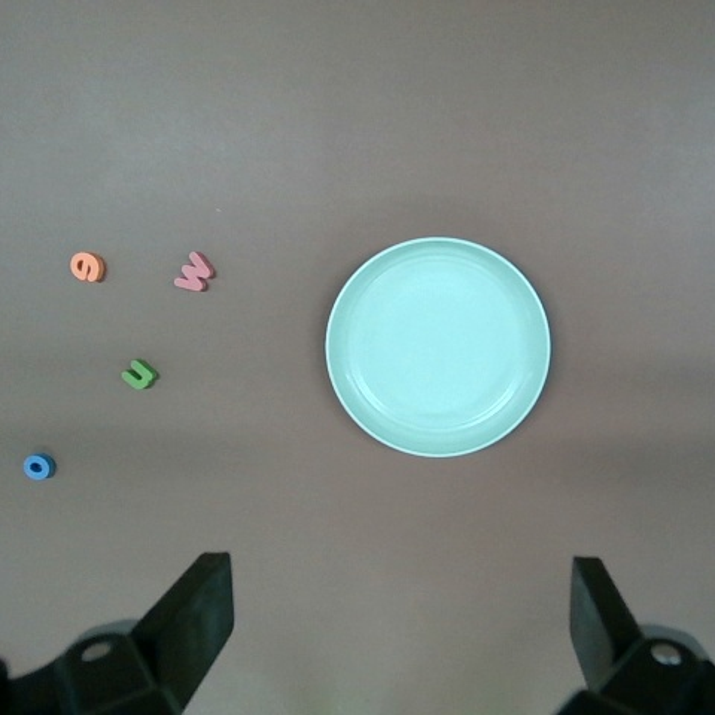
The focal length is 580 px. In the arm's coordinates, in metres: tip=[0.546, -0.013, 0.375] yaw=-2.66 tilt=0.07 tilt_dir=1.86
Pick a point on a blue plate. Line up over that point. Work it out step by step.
Blue plate: pixel (438, 334)
Spot straight below the gripper: (434, 349)
Gap right in the picture ≈ 0.004 m
Gap up in the picture ≈ 0.015 m
Picture right, in the arm's axes = (cos(yaw), sin(yaw)) = (cos(-2.66), sin(-2.66)) = (-0.886, -0.463)
Picture up, in the arm's axes = (-sin(yaw), cos(yaw)) = (0.463, -0.886)
Move = gap right × picture right + gap up × picture up = 0.004 × (-0.886, -0.463) + 0.015 × (0.463, -0.886) = (0.003, -0.015) m
New position = tip + move = (0.546, -0.013) + (0.003, -0.015) = (0.549, -0.028) m
Length of the move = √(0.003² + (-0.015)²) = 0.015 m
Lined up already (within 0.02 m)? 0.015 < 0.02, so yes
